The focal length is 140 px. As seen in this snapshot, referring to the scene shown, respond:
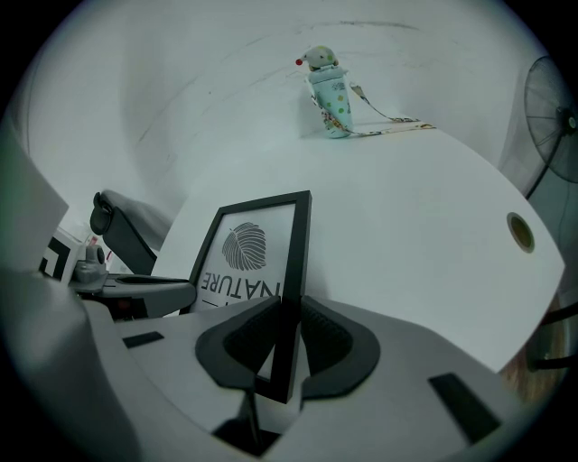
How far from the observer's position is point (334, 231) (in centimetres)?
16.4

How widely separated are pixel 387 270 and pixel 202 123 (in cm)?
56.9

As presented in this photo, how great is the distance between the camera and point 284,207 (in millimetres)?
151

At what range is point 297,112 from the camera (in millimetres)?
338

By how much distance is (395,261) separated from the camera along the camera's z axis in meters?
0.12

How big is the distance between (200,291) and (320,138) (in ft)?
1.43

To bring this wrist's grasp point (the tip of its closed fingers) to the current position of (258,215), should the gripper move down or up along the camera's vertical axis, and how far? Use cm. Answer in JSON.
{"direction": "up", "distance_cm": 6.9}

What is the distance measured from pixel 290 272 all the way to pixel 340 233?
80 millimetres

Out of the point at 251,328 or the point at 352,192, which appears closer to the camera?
the point at 251,328

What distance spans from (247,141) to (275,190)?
0.905ft

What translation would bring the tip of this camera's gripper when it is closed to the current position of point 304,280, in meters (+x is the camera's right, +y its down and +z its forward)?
(0.021, -0.007, 0.010)

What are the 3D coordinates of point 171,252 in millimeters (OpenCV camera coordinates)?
(-325, 65, 304)

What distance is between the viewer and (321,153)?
286 mm

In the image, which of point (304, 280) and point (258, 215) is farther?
point (258, 215)

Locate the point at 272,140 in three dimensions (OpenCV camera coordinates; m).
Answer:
(-0.056, -0.292, 0.402)

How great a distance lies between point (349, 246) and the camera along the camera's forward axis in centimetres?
14.5

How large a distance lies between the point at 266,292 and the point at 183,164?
573 mm

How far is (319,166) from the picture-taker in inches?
10.14

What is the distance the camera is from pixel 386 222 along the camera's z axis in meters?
0.14

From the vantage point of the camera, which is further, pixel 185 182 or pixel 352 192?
pixel 185 182

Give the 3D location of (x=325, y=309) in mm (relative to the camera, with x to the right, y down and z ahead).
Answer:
(24, 54, 81)

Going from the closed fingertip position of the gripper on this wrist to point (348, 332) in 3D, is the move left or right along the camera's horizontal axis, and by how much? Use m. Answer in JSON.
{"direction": "right", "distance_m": 0.036}

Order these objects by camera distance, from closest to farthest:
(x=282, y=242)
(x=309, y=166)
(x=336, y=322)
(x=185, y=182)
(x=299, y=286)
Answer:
(x=336, y=322) < (x=299, y=286) < (x=282, y=242) < (x=309, y=166) < (x=185, y=182)

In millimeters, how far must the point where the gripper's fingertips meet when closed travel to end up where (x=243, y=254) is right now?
61

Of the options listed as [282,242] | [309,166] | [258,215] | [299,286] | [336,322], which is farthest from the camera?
[309,166]

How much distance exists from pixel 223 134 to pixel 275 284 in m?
0.48

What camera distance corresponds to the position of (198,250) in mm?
250
